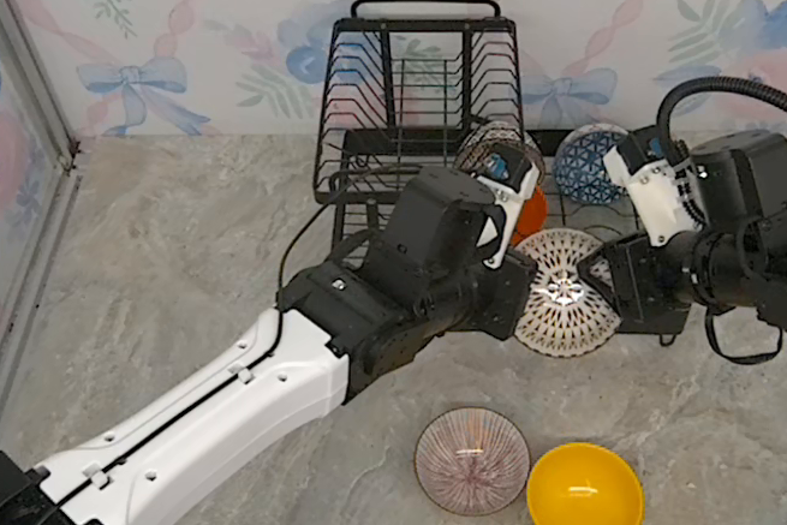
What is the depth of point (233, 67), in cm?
117.1
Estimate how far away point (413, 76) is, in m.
1.186
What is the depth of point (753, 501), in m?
0.917
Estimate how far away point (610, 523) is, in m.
0.876
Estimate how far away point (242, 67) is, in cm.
117.1
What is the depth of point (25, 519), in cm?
48.3
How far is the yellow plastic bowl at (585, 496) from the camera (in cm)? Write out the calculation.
Endpoints: (526, 496), (644, 496)
Real size ≈ 11.4 cm
Size in pixels = 644 − 526 = 118 px
Focal length ≈ 900 px
Distance = focal length × real size ÷ size in pixels = 900 × 11.4 ÷ 118 = 86.9 cm
